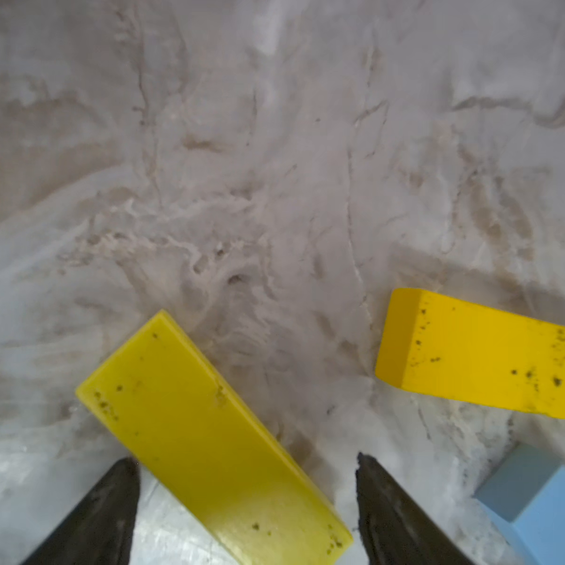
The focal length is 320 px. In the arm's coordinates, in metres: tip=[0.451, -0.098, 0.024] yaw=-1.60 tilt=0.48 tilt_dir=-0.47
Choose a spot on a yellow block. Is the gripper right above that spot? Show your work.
Yellow block: pixel (211, 440)
Where the gripper would land: (246, 473)
Error right in the picture ≈ -0.011 m
Error up in the picture ≈ 0.011 m
Picture right, in the arm's axes = (cos(yaw), sin(yaw)) = (cos(-1.60), sin(-1.60)) = (-0.029, -1.000)
Picture up, in the arm's axes = (-sin(yaw), cos(yaw)) = (1.000, -0.029)
Move = error right × picture right + error up × picture up = -0.011 × (-0.029, -1.000) + 0.011 × (1.000, -0.029) = (0.011, 0.011) m
Target = tip + move = (0.451, -0.098) + (0.011, 0.011) = (0.462, -0.087) m
Length of the move = √(0.011² + 0.011²) = 0.016 m
Lined up (within 0.02 m)? 0.016 < 0.02, so yes
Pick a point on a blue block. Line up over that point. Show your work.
Blue block: pixel (543, 504)
Where the gripper would land: (246, 473)
Error right in the picture ≈ 0.108 m
Error up in the picture ≈ -0.022 m
Picture right, in the arm's axes = (cos(yaw), sin(yaw)) = (cos(-1.60), sin(-1.60)) = (-0.029, -1.000)
Picture up, in the arm's axes = (-sin(yaw), cos(yaw)) = (1.000, -0.029)
Move = error right × picture right + error up × picture up = 0.108 × (-0.029, -1.000) + (-0.022) × (1.000, -0.029) = (-0.025, -0.107) m
Target = tip + move = (0.451, -0.098) + (-0.025, -0.107) = (0.426, -0.205) m
Length of the move = √((-0.025)² + (-0.107)²) = 0.110 m
Lined up already (within 0.02 m)? 0.110 ≥ 0.02, so no
